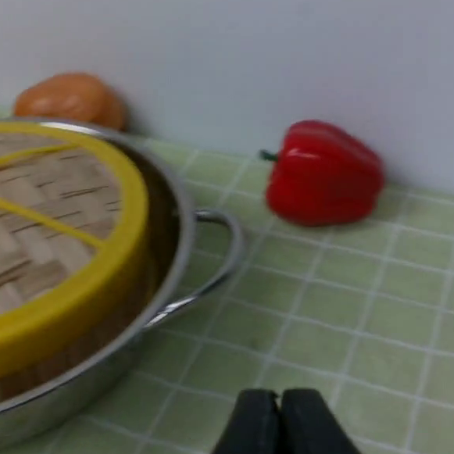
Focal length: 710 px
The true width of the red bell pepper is 82 millimeters.
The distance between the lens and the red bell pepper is 499 millimeters.
